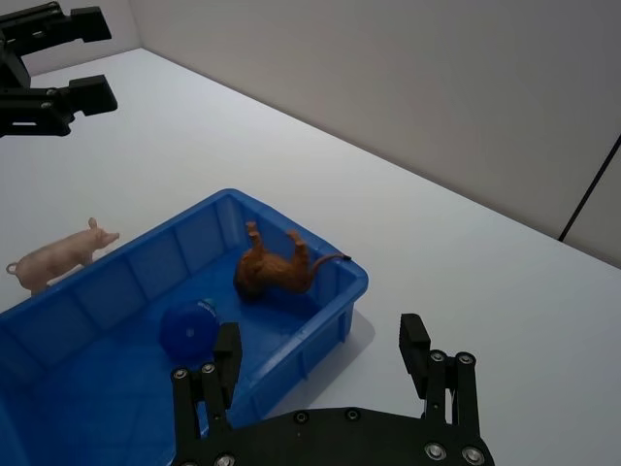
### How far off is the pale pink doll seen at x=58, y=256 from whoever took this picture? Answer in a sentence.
It's about 35.3 cm away.

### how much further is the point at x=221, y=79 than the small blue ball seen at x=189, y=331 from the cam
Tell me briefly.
Roughly 42.3 cm farther from the camera.

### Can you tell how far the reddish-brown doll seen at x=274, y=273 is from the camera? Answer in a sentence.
It's roughly 32.6 cm from the lens.

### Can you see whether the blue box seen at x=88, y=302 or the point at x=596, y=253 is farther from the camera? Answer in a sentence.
The farther one is the point at x=596, y=253.

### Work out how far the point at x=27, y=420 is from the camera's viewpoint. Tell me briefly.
Approximately 25.6 cm.

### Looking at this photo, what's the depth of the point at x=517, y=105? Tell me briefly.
Close to 38.8 cm.

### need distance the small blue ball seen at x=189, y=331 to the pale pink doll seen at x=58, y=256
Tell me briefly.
roughly 15.7 cm

